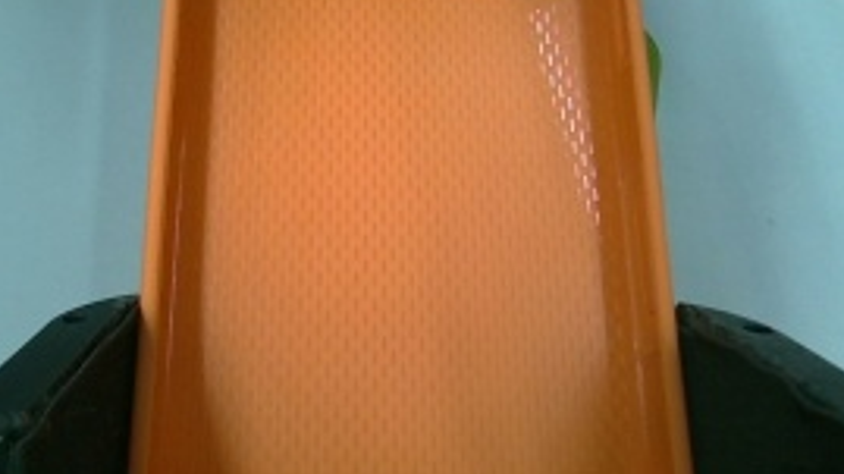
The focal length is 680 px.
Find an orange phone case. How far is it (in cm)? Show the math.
Pixel: (409, 302)
Edge pixels: (142, 280), (669, 280)
Size in the image = 669 - 142 = 527 px
Physical size: about 6.4 cm
Distance = focal length * physical size / size in the image = 680 * 6.4 / 527 = 8.3 cm
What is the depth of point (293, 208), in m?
0.091
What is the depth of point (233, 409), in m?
0.084
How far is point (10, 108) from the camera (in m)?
0.202
